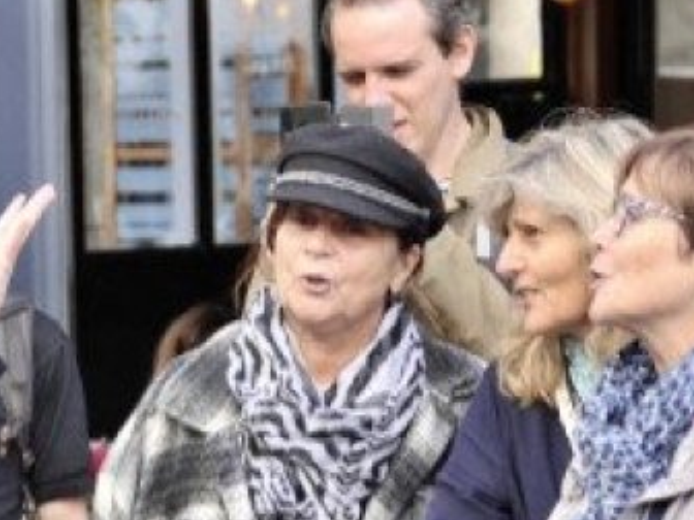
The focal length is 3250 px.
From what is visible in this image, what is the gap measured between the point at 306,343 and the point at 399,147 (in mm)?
306

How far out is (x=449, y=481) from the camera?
13.8 ft

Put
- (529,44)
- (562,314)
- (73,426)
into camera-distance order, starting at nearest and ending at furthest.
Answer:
(562,314), (73,426), (529,44)

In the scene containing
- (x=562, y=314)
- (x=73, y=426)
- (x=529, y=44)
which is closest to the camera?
(x=562, y=314)

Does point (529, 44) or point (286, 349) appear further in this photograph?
point (529, 44)

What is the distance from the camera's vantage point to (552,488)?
4.14 meters

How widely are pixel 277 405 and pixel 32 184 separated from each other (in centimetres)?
673

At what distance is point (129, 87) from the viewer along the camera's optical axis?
11333mm

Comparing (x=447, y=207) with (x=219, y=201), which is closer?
(x=447, y=207)

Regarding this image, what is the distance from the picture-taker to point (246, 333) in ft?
15.1

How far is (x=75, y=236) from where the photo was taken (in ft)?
36.1

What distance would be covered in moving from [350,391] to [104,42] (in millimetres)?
6897

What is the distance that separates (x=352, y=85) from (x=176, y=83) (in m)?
6.54

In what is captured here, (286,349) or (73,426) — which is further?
(73,426)

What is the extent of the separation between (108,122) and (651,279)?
7728mm

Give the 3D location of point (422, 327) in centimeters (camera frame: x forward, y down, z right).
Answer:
(469, 10, 11)

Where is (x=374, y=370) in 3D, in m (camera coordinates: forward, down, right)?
(4.50, 0.15, 0.04)

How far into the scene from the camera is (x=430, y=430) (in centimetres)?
450

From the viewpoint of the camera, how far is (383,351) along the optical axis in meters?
4.53

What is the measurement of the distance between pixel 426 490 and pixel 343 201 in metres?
0.42

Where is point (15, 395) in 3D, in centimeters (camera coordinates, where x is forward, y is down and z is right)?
(529, 22, -54)

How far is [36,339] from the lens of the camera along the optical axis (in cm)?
534

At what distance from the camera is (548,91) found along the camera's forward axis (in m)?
11.1
